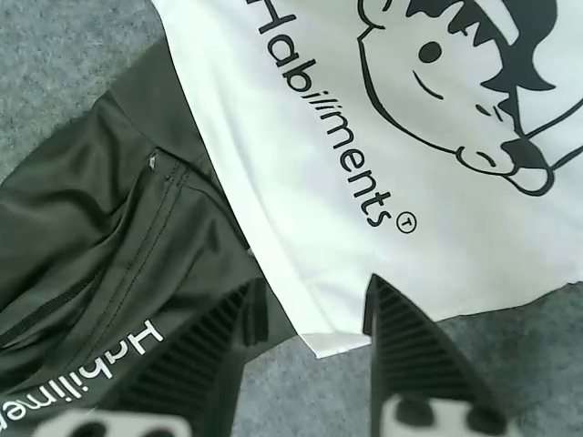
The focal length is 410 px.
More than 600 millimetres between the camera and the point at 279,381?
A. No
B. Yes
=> A
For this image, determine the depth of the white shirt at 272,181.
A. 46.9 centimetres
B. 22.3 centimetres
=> B
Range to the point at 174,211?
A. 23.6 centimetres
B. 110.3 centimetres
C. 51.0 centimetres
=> A
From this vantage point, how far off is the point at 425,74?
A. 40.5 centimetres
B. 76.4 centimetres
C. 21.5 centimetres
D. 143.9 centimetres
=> C
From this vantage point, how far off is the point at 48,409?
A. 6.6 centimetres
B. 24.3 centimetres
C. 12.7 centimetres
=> B
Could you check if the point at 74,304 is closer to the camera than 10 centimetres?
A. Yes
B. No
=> B
